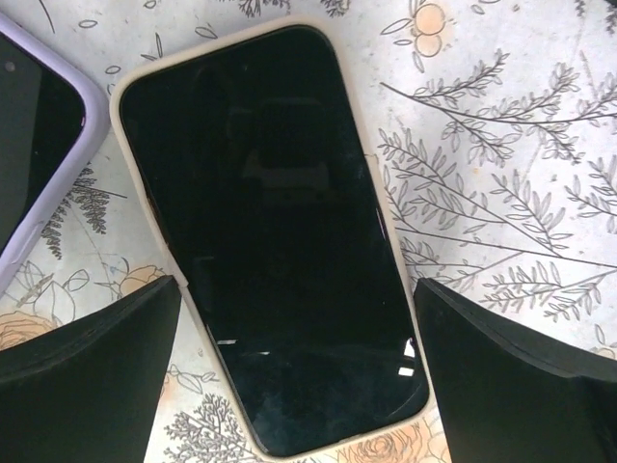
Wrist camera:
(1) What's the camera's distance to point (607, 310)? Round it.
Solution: It's roughly 6 inches from the lens.
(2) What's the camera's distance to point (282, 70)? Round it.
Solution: It's roughly 5 inches from the lens.
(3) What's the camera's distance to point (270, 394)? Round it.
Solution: It's roughly 6 inches from the lens.
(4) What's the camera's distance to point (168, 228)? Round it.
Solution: It's roughly 5 inches from the lens.
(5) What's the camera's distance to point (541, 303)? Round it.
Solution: It's roughly 6 inches from the lens.
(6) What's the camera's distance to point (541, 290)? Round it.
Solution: It's roughly 6 inches from the lens.
